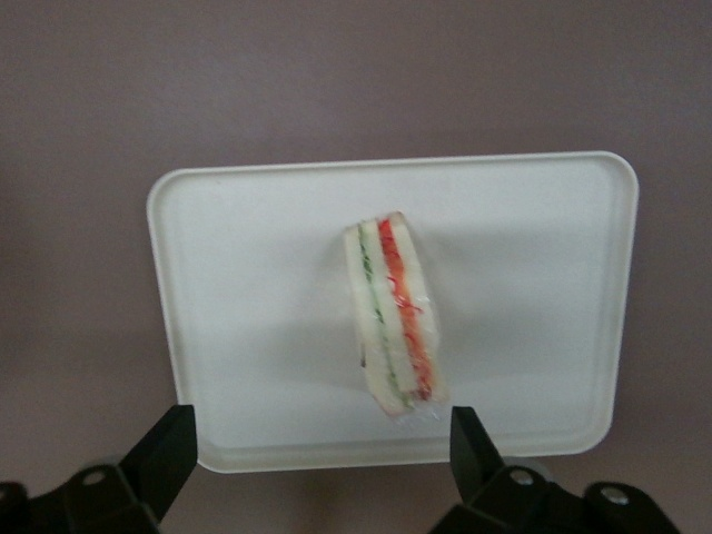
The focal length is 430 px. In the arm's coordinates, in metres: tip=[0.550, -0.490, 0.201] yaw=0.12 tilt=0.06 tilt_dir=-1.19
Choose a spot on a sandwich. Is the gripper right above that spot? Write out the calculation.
Sandwich: at (395, 324)
Spot straight below the gripper: (339, 283)
Error right in the picture ≈ 0.040 m
Error up in the picture ≈ -0.013 m
Picture right, in the arm's axes = (cos(yaw), sin(yaw)) = (cos(0.12), sin(0.12)) = (0.993, 0.120)
Picture up, in the arm's axes = (-sin(yaw), cos(yaw)) = (-0.120, 0.993)
Move = error right × picture right + error up × picture up = 0.040 × (0.993, 0.120) + (-0.013) × (-0.120, 0.993) = (0.041, -0.008) m
New position = tip + move = (0.550, -0.490) + (0.041, -0.008) = (0.591, -0.498) m
Distance to move = √(0.041² + (-0.008)²) = 0.042 m
Lined up (within 0.02 m)? 0.042 ≥ 0.02, so no
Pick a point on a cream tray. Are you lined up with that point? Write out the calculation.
Cream tray: at (245, 278)
Spot straight below the gripper: (339, 283)
Error right in the picture ≈ -0.077 m
Error up in the picture ≈ 0.006 m
Picture right, in the arm's axes = (cos(yaw), sin(yaw)) = (cos(0.12), sin(0.12)) = (0.993, 0.120)
Picture up, in the arm's axes = (-sin(yaw), cos(yaw)) = (-0.120, 0.993)
Move = error right × picture right + error up × picture up = -0.077 × (0.993, 0.120) + 0.006 × (-0.120, 0.993) = (-0.077, -0.003) m
New position = tip + move = (0.550, -0.490) + (-0.077, -0.003) = (0.473, -0.493) m
Distance to move = √((-0.077)² + (-0.003)²) = 0.077 m
Lined up (within 0.02 m)? 0.077 ≥ 0.02, so no
